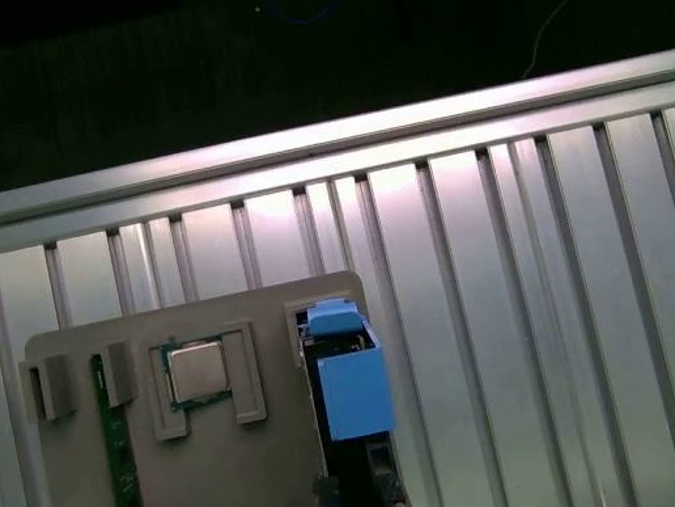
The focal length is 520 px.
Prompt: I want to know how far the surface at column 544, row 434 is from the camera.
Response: About 12.5 in.

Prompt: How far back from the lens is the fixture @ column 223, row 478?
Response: Estimated at 11.8 in.

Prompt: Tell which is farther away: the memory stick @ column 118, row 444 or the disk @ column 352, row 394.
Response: The memory stick sits farther back.

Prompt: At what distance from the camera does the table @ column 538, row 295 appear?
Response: The camera is 12.8 in from the table @ column 538, row 295.

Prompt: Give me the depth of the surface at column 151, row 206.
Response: Somewhere near 12.6 in.

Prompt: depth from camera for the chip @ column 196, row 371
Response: It's roughly 11.7 in from the lens.

